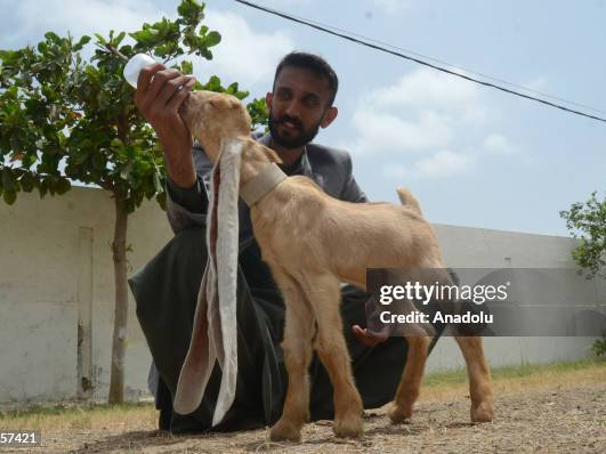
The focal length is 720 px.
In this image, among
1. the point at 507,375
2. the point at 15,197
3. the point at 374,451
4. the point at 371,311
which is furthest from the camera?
the point at 507,375

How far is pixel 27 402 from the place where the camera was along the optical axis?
692cm

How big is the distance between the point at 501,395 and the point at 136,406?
3.51 metres

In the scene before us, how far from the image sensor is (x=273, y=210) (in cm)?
253

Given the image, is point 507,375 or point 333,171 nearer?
point 333,171

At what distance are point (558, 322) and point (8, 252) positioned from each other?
338 inches

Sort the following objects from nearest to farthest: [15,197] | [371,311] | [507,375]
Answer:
[371,311]
[15,197]
[507,375]

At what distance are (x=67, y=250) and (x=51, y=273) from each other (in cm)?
28

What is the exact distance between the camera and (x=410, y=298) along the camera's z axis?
9.57 ft

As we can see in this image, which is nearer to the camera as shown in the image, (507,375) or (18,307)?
(18,307)

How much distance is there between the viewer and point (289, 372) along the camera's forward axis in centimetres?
257

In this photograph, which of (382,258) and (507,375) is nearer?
(382,258)

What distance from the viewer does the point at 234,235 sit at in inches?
95.3

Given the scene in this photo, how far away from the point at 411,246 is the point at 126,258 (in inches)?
208

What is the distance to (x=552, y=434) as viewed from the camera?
2.47 metres

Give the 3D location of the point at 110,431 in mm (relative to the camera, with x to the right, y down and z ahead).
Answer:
(-964, 1024, 3618)

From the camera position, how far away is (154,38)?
673cm

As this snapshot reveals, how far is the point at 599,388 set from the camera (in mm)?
4198

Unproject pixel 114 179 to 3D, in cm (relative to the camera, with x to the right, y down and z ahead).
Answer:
(-181, -45, 695)

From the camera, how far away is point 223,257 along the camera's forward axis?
7.80ft

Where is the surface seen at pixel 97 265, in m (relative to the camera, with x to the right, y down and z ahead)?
(-2.17, 0.40, 7.66)

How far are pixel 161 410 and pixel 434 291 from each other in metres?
1.43

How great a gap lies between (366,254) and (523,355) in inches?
382
